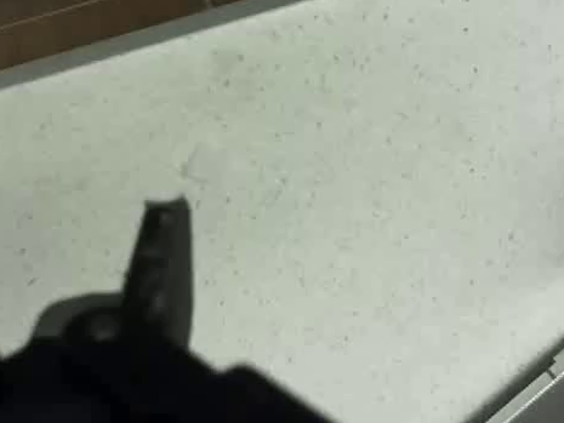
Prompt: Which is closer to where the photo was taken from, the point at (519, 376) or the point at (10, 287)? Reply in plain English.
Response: That would be the point at (10, 287).

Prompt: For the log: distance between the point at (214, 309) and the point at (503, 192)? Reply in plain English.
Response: Roughly 15.7 cm in a straight line.

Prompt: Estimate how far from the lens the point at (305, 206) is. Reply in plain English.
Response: About 43.1 cm.

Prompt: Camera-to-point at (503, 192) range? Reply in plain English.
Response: I'd estimate 45.5 cm.

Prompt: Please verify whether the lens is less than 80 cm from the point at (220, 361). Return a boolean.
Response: True

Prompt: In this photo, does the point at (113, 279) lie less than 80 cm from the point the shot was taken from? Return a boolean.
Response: True

